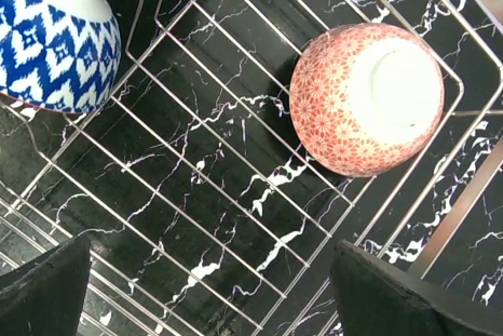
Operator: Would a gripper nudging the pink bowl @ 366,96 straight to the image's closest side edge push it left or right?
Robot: Right
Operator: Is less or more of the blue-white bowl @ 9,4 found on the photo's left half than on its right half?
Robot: More
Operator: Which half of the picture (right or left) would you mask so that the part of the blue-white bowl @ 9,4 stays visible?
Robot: Right
